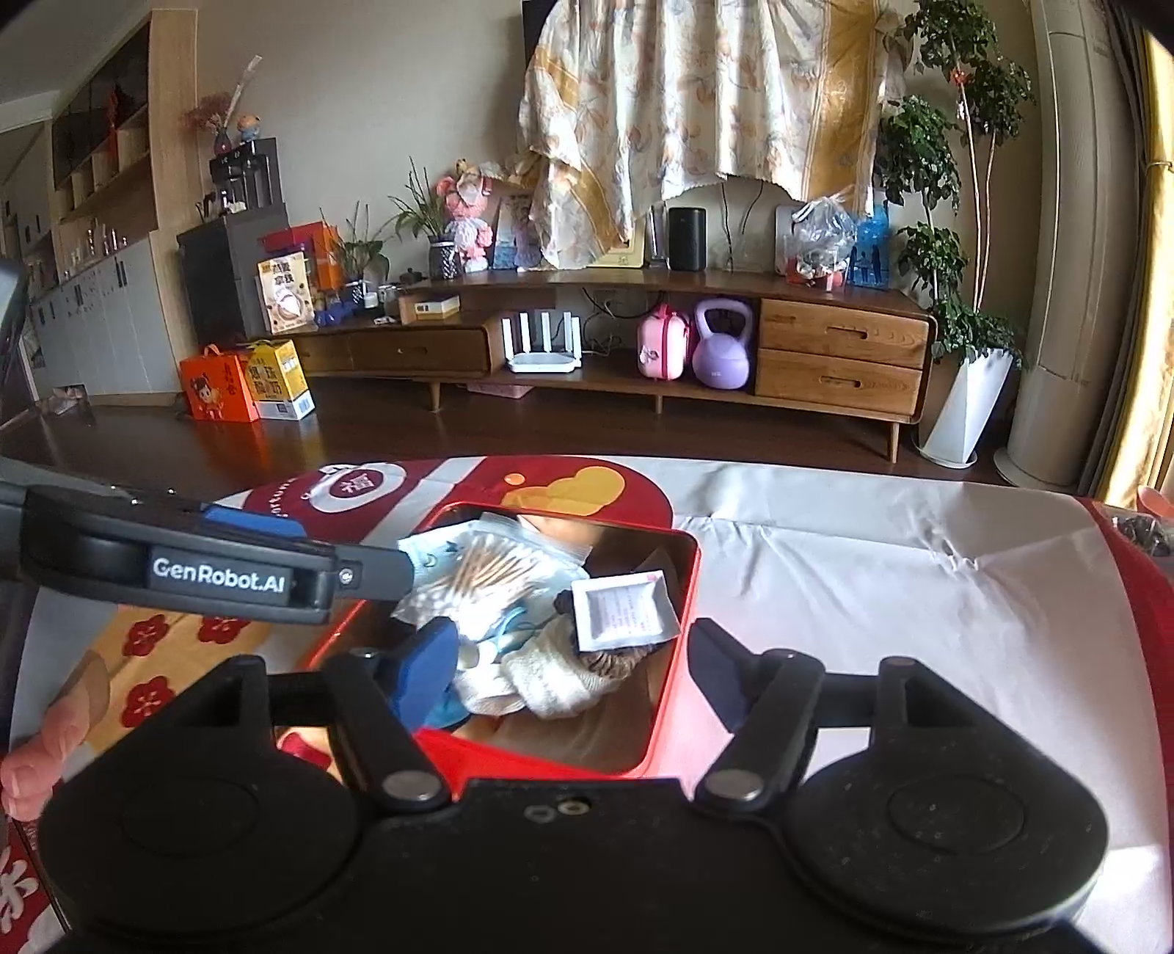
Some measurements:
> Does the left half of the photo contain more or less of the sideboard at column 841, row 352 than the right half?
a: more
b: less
b
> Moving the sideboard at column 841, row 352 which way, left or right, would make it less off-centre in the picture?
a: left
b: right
a
